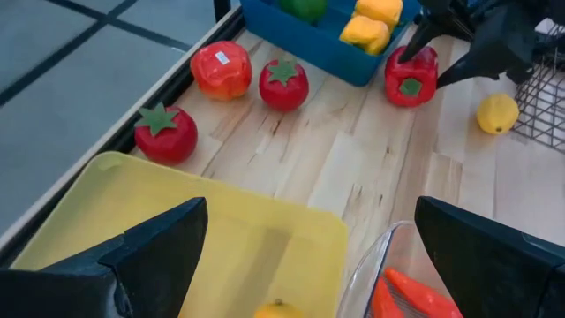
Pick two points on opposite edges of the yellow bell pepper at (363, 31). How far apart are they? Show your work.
Physical size ~ 6.4 cm
Edge pixels: (348, 24), (386, 43)
Apparent size = sqrt((386 - 348)**2 + (43 - 24)**2) = 42 px
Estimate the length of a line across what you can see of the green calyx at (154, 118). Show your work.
Physical size ~ 4.6 cm
Edge pixels: (138, 111), (175, 127)
Apparent size = sqrt((175 - 138)**2 + (127 - 111)**2) = 40 px
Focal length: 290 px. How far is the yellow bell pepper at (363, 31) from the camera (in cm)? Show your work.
Distance = focal length * physical size / apparent size = 290 * 6.4 / 42 = 44.2 cm
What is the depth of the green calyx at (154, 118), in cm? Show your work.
Distance = focal length * physical size / apparent size = 290 * 4.6 / 40 = 33.4 cm
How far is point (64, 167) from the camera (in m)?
1.233
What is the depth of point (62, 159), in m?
1.251
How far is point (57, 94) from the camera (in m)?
1.427
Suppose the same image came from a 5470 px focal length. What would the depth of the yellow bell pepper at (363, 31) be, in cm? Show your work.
Distance = focal length * physical size / apparent size = 5470 * 6.4 / 42 = 833.5 cm
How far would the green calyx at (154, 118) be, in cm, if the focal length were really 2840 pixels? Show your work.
Distance = focal length * physical size / apparent size = 2840 * 4.6 / 40 = 326.6 cm
